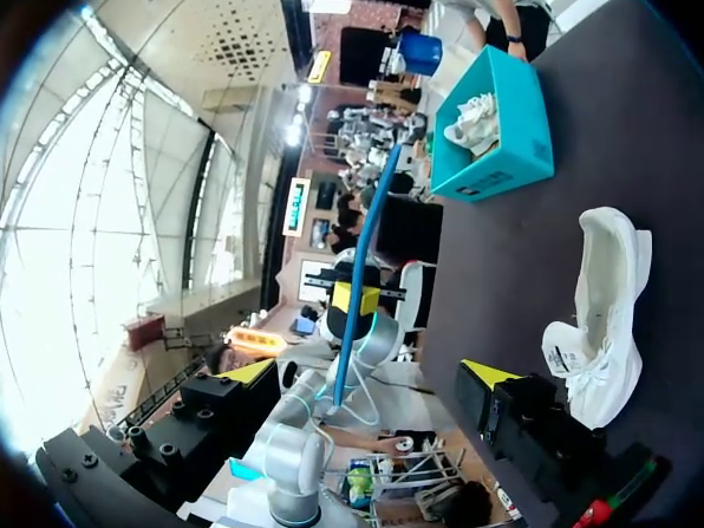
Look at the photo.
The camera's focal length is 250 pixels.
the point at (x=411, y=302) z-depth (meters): 1.4
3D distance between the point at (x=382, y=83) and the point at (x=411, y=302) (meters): 5.2
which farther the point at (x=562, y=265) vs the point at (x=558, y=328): point at (x=562, y=265)
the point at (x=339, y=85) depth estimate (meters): 5.3
